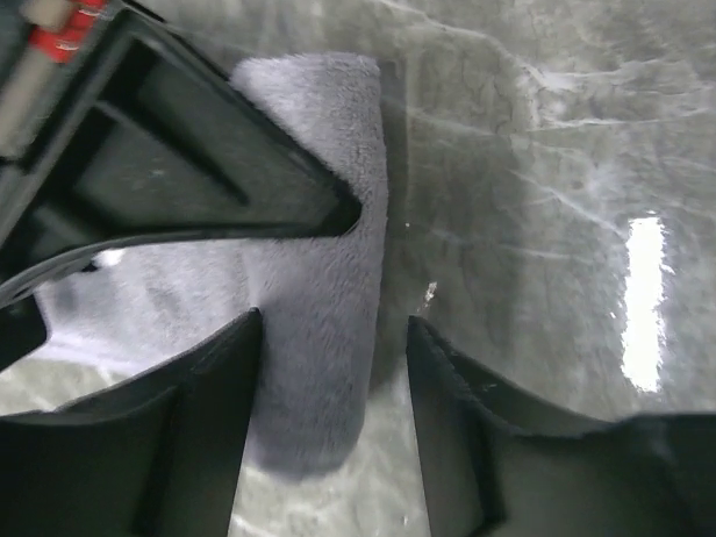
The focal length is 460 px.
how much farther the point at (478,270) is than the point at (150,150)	3.1 cm
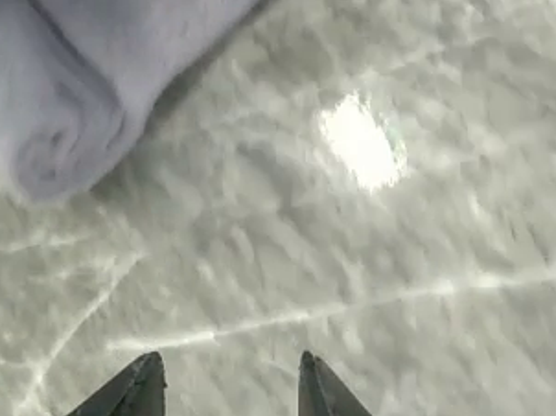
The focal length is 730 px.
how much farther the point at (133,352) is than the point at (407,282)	5.9 cm
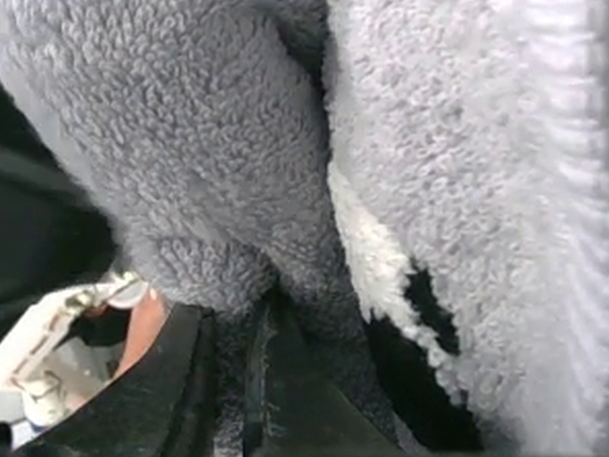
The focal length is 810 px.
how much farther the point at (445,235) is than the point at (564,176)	2.5 cm
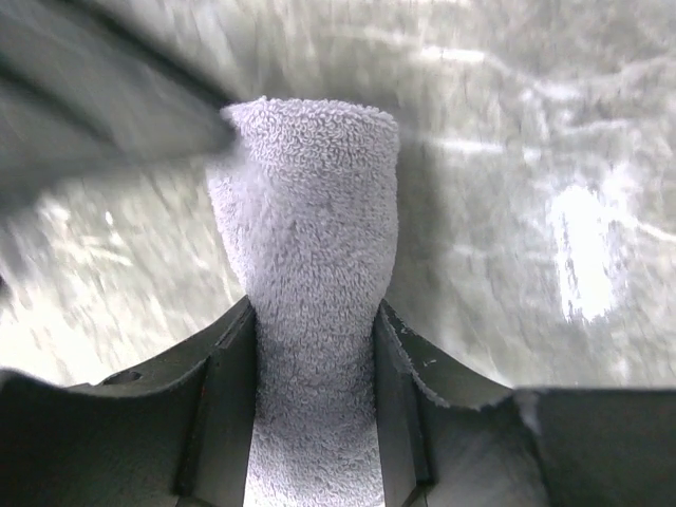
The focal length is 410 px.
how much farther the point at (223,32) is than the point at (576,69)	3.2 cm
